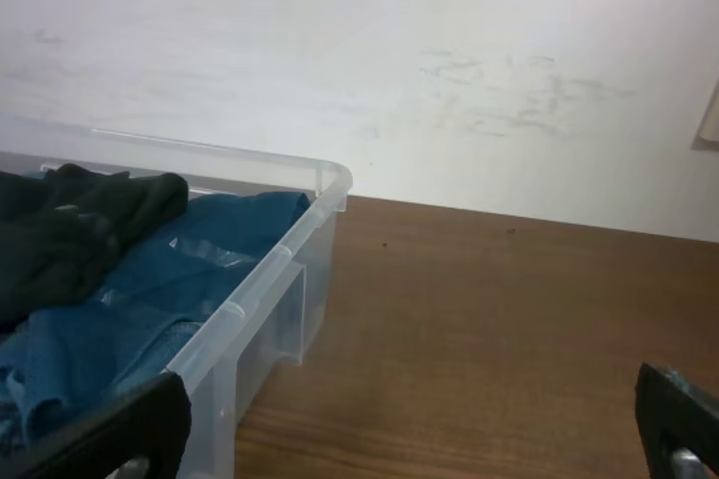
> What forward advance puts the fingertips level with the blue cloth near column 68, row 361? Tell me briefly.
Roughly 7.8 cm.
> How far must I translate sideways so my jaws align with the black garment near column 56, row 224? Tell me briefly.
For the black garment: 19.6 cm left.
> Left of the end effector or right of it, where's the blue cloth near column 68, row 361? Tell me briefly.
For the blue cloth near column 68, row 361, it's left.
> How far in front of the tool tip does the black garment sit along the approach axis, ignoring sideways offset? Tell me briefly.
That'd be 15.5 cm.
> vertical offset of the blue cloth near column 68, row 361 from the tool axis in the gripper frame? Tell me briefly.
Go 5.8 cm down.
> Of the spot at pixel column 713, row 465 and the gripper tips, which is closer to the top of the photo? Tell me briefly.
The gripper tips are nearer the top of the photo than the spot at pixel column 713, row 465.
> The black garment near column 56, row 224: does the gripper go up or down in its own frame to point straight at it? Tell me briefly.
Move the gripper down.
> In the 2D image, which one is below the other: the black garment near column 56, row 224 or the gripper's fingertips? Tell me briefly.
In the 2D image, the gripper's fingertips are below the black garment near column 56, row 224.
